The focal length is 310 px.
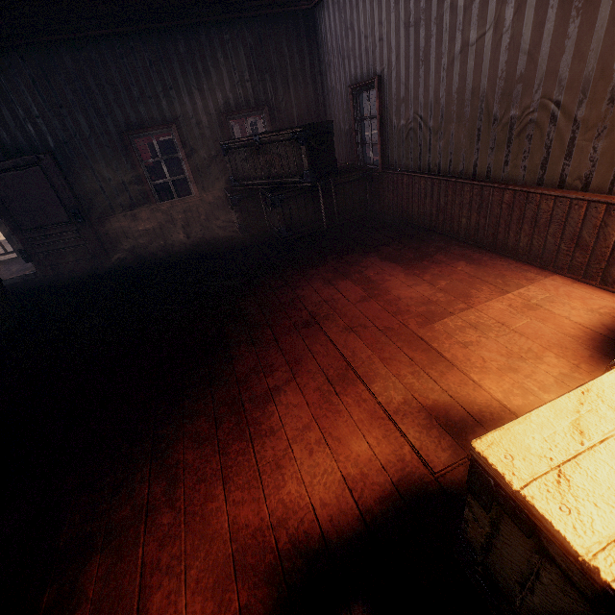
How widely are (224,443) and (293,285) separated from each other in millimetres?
2408

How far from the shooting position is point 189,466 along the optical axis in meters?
2.19

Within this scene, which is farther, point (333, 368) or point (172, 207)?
point (172, 207)

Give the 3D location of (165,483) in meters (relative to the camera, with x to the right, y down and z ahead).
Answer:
(-0.97, 1.21, 2.11)

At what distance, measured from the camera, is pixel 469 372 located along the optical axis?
247cm

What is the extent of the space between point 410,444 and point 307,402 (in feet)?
2.75

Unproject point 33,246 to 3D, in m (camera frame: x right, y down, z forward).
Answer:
(-5.66, -1.26, 6.34)

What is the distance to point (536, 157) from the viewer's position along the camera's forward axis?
3260 mm

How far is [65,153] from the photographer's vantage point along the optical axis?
6.01m

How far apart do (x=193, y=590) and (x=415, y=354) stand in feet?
7.21

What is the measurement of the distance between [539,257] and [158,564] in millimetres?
4434

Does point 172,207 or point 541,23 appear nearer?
point 541,23

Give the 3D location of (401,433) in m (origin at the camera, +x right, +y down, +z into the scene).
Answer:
(0.65, 0.87, 2.12)

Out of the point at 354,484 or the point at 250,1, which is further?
the point at 250,1

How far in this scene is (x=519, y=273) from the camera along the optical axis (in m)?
3.55

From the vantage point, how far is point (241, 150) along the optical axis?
5.87m

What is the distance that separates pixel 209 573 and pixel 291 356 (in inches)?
67.2

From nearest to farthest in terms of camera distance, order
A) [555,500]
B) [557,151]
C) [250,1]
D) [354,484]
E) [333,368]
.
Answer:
1. [555,500]
2. [354,484]
3. [333,368]
4. [557,151]
5. [250,1]

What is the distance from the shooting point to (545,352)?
8.22 feet

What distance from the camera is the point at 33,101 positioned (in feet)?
18.2

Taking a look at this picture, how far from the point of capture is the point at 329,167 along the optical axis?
573 cm

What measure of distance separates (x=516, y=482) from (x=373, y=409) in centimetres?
141

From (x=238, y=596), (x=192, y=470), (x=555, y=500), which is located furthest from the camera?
(x=192, y=470)
